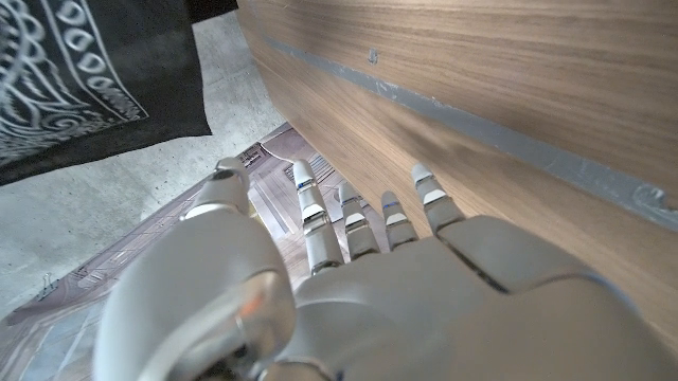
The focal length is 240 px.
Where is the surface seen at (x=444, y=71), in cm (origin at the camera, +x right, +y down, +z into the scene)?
(9.1, -9.5, 19.4)

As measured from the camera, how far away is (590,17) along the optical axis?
11.3 centimetres

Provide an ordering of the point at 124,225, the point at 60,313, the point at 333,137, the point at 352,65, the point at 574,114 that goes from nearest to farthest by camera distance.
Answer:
1. the point at 574,114
2. the point at 352,65
3. the point at 333,137
4. the point at 60,313
5. the point at 124,225

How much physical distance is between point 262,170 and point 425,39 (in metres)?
0.61

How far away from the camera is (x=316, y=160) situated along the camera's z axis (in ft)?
2.26

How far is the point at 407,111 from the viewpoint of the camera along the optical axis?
0.845 feet

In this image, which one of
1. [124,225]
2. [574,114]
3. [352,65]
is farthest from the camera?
[124,225]

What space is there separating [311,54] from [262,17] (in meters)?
0.22

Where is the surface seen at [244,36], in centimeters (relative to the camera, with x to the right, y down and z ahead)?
(-27.7, -45.4, 72.8)

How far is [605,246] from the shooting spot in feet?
0.51

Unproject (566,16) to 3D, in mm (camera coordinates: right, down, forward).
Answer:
(118, -84, 119)

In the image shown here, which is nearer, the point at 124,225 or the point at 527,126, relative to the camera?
the point at 527,126

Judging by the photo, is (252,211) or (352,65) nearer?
(352,65)

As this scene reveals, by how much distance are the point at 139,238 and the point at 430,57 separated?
851 mm

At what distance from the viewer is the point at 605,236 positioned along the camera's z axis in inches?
6.02

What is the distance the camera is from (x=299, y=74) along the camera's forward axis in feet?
1.60

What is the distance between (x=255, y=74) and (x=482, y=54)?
792 millimetres

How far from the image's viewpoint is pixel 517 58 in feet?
0.48

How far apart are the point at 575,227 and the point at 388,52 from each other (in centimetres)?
20.5

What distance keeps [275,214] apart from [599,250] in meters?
0.55

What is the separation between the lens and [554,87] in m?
0.14

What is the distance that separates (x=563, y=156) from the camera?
151 mm
